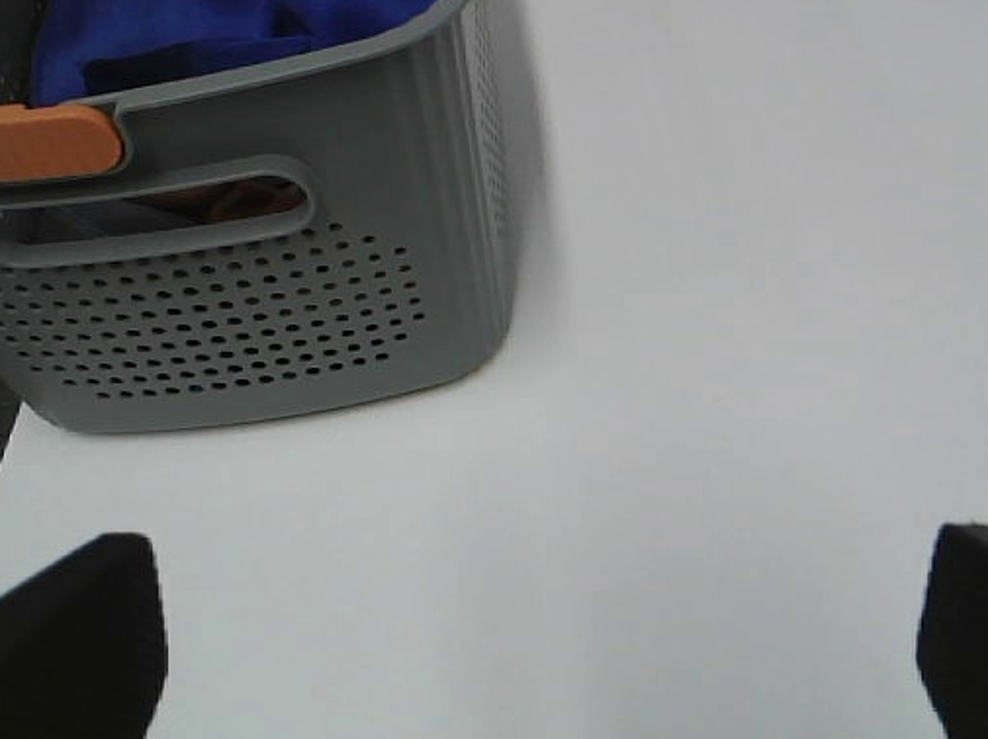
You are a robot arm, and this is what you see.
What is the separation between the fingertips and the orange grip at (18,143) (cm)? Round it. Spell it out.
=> twenty-six centimetres
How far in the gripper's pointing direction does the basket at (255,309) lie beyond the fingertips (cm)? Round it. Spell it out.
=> twenty-six centimetres
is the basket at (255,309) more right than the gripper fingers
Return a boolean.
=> false
